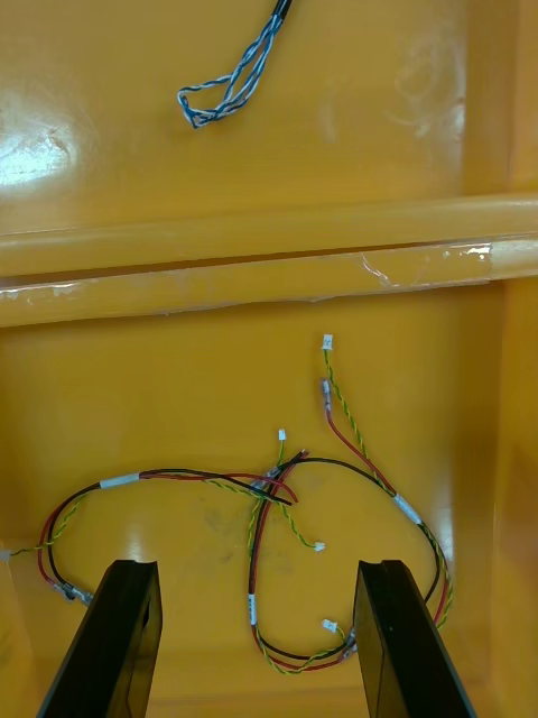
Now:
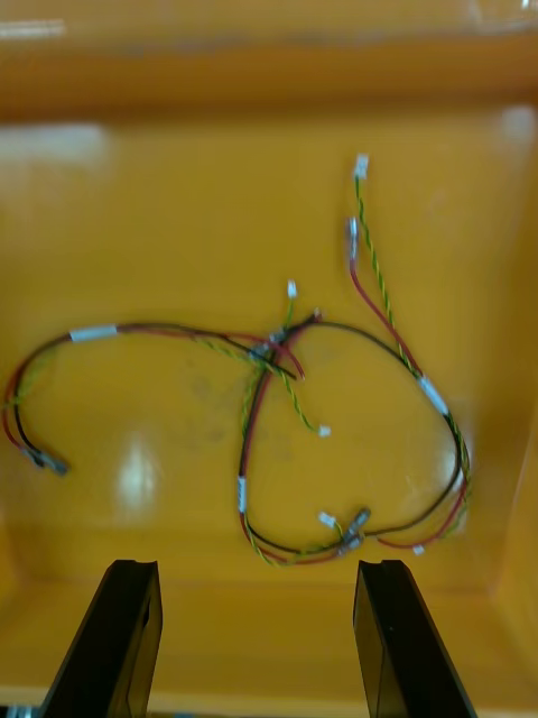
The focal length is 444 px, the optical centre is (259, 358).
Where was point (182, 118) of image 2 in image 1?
[187, 316]
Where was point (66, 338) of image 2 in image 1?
[95, 486]
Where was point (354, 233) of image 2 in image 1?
[327, 391]
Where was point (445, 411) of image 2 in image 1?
[419, 521]
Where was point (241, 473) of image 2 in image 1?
[250, 590]
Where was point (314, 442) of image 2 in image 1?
[311, 557]
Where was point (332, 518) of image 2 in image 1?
[334, 624]
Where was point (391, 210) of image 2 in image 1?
[354, 370]
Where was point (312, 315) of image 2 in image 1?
[299, 453]
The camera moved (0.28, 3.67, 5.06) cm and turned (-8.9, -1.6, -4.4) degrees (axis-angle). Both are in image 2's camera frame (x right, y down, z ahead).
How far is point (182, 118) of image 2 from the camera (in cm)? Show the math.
In image 1: (187, 316)
Lens distortion: small
Corrected for the turn = (187, 316) rotated by (8.9, 1.6, 4.4) degrees = (204, 240)
Disparity in y = 240 - 118 = 122 px
Pixels from centre = 240 - 358 = -118 px
Depth = (focal length * move down - pixels from centre * move ahead) / disparity = (444 * 3.67 - (-118) * 5.06) / 122 = (1629.48 - (-597.08)) / 122 = 2226.56 / 122 = 18.3 cm
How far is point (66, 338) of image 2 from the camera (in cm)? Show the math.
In image 1: (95, 486)
Lens distortion: small
Corrected for the turn = (95, 486) rotated by (8.9, 1.6, 4.4) degrees = (107, 401)
Disparity in y = 401 - 338 = 63 px
Pixels from centre = 401 - 358 = 43 px
Depth = (focal length * move down - pixels from centre * move ahead) / disparity = (444 * 3.67 - 43 * 5.06) / 63 = (1629.48 - 217.58) / 63 = 1411.9 / 63 = 22.4 cm
